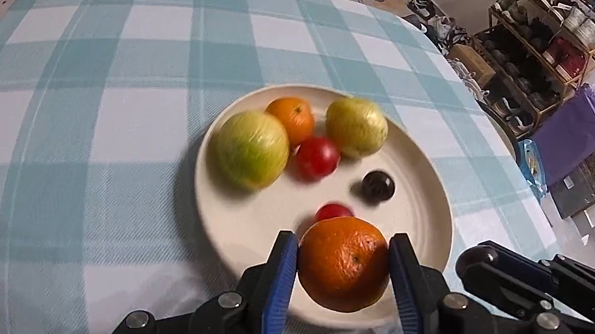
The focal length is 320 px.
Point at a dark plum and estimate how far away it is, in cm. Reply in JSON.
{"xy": [377, 187], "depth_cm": 24.2}
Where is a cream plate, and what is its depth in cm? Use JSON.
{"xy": [417, 166], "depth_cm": 28.0}
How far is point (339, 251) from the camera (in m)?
0.117
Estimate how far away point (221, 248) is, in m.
0.155
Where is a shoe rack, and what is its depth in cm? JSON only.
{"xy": [546, 39], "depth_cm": 133.9}
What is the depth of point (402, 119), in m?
0.350
